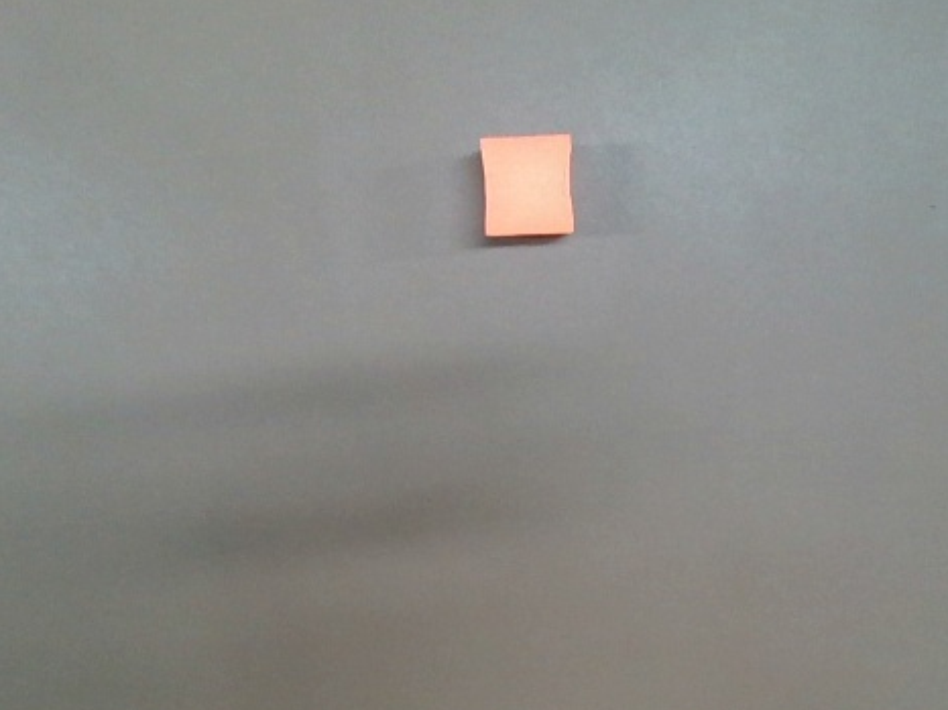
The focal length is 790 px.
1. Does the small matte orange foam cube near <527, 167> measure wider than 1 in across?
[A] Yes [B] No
[A] Yes
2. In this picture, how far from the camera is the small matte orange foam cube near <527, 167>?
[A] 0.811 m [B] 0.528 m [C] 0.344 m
[B] 0.528 m
